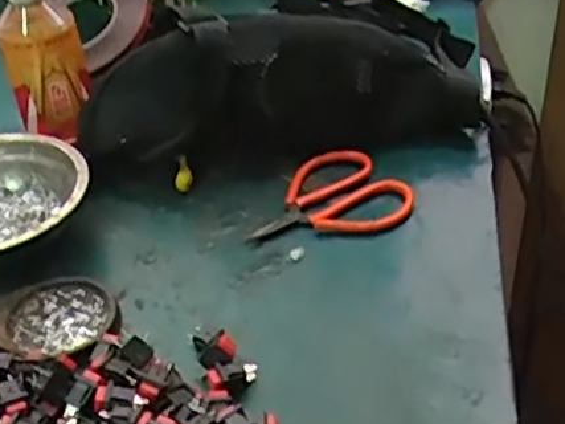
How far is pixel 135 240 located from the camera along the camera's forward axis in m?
0.503

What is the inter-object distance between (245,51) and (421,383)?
28.3 cm

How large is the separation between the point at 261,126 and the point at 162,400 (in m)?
0.229

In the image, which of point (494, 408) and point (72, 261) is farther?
point (72, 261)

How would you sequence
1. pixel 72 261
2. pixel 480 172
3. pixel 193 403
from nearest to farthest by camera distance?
pixel 193 403 → pixel 72 261 → pixel 480 172

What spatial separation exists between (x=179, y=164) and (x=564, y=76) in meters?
0.403

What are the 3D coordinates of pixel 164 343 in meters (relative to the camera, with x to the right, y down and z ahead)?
(-0.066, 0.074, 0.436)

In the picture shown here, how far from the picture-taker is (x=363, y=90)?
55.3cm

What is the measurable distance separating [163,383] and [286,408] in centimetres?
6.5

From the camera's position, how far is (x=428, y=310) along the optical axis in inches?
17.51

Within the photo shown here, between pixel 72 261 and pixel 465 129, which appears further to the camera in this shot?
pixel 465 129

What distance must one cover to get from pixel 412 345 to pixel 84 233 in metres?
0.217

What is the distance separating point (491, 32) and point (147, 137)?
0.353 meters

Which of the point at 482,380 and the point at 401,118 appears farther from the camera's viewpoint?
the point at 401,118

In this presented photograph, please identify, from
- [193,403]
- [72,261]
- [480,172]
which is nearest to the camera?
[193,403]

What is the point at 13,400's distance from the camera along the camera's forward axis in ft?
1.211

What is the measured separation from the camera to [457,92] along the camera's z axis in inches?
21.36

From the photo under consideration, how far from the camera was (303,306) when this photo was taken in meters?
0.447

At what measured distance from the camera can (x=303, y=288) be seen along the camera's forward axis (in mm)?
458

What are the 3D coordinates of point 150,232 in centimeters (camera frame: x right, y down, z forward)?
(-8.7, 1.3, 51.0)

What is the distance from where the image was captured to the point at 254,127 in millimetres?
542

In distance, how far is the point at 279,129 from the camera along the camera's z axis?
0.577m

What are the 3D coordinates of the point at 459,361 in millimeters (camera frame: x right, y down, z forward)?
(94, 79, 414)
